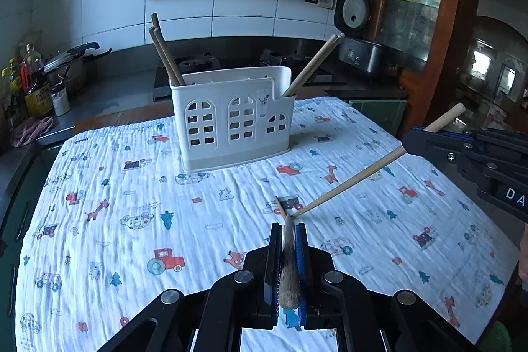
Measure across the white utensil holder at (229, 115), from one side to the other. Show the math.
True size ~ 15.6 cm
Opposite edges: (228, 69), (242, 163)
Apparent size = sqrt((242 - 228)**2 + (163 - 69)**2) = 95 px
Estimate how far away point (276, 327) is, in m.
0.192
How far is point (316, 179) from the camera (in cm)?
37.3
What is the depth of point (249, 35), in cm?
105.8
